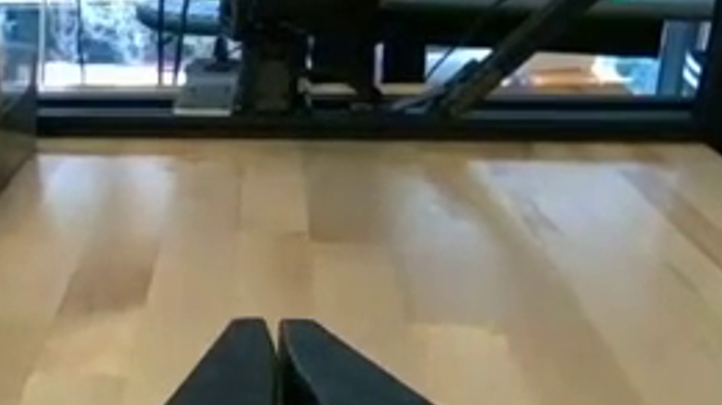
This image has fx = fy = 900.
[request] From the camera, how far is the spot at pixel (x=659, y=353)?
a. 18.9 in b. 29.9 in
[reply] a
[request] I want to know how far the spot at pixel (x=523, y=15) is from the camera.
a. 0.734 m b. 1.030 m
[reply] b
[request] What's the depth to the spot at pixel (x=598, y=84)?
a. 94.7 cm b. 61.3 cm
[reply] a
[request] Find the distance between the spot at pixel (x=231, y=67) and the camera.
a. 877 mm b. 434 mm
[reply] a
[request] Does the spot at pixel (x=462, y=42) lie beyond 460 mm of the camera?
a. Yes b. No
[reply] a
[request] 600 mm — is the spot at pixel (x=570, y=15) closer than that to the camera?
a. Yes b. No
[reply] b
